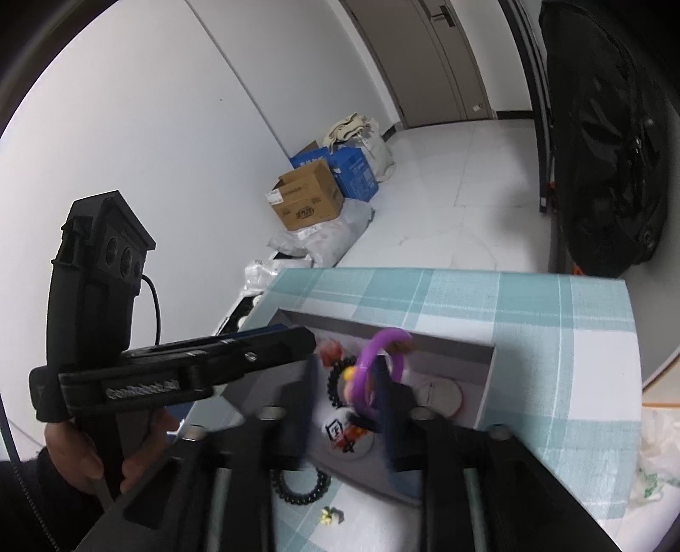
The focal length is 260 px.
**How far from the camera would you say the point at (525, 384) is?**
150mm

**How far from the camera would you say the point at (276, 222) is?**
1188mm

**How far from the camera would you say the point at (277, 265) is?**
1055mm

